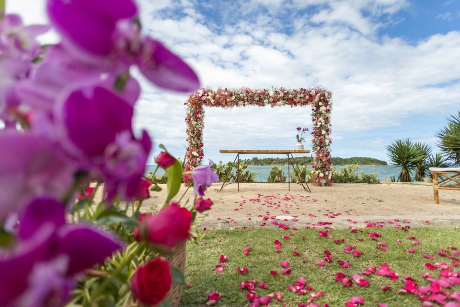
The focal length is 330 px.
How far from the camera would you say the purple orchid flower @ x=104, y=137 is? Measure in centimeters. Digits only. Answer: 22.7
